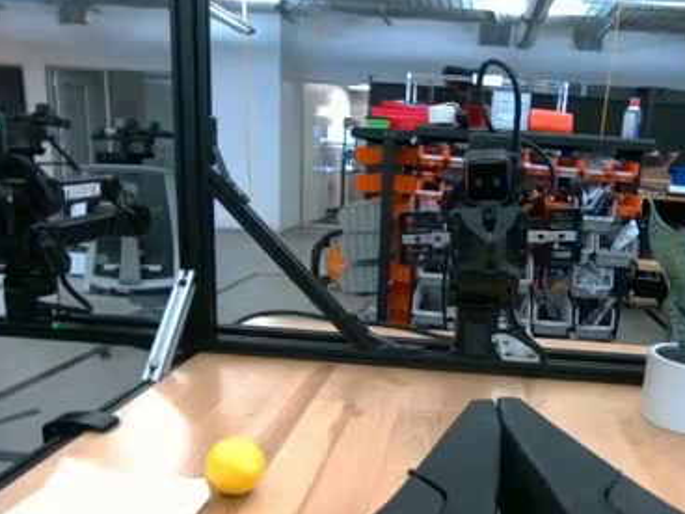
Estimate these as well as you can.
<question>how far from the lemon located at 235,462 are the gripper tips right now
I need it in meters. No need to be exact. Tell me briefly.</question>
<answer>About 0.38 m from the lemon located at 235,462.</answer>
<question>How far past the fingertips, in the pointing direction, is the white sheet located at 99,505? I need it in meters. No need to be exact. Tell me briefly.</question>
<answer>0.25 m forward.</answer>
<question>how far left right up down to get on the white sheet located at 99,505
I need it in meters. No need to be exact. Tell me briefly.</question>
<answer>0.24 m to the left and 0.21 m down, roughly.</answer>
